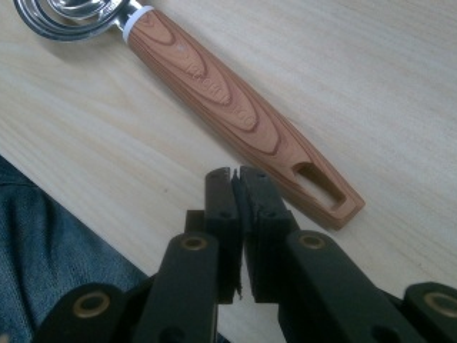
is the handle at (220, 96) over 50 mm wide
no
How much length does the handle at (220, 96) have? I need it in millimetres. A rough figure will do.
Maybe 129 mm.
